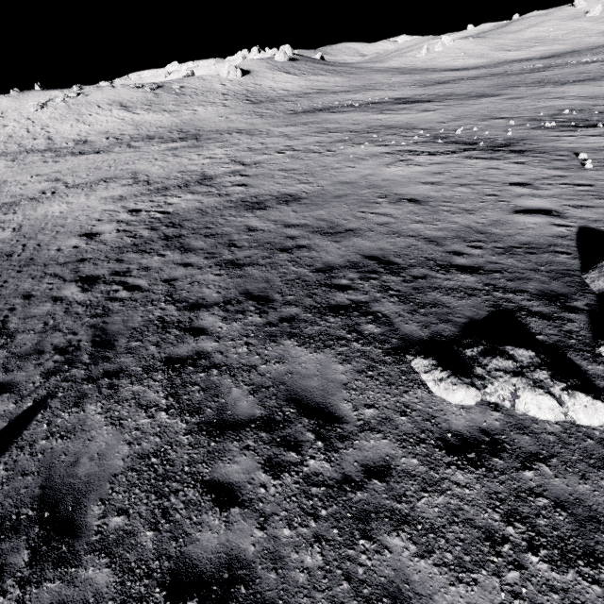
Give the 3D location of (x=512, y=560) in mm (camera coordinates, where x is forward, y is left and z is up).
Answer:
(3525, -2462, -3013)

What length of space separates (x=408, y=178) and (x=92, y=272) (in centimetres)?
1529

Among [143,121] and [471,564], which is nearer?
[471,564]

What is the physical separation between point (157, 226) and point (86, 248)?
3119mm

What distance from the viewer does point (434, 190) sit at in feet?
47.3

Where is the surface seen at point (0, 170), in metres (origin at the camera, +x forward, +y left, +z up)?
(29.56, 29.52, 12.89)

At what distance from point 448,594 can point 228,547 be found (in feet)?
8.68

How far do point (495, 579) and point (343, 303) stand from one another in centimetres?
572

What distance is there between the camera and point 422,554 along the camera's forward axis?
12.0ft

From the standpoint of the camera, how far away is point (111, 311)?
350 inches

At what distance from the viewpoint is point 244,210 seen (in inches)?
592

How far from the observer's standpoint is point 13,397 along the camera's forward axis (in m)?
6.33

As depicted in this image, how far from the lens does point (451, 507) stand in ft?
13.2

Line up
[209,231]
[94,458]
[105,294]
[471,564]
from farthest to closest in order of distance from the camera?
[209,231], [105,294], [94,458], [471,564]

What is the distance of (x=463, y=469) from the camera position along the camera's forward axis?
4.39 metres

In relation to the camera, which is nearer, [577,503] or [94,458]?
[577,503]

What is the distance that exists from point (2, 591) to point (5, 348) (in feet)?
20.3

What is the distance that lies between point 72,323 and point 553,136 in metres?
27.2

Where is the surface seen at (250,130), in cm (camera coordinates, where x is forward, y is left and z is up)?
(3175, 541, 1801)

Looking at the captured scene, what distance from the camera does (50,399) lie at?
20.4ft

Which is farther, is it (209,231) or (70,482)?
(209,231)

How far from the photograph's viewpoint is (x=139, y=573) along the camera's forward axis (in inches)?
149

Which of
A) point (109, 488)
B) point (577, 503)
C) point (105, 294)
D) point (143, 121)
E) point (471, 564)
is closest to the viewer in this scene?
point (471, 564)
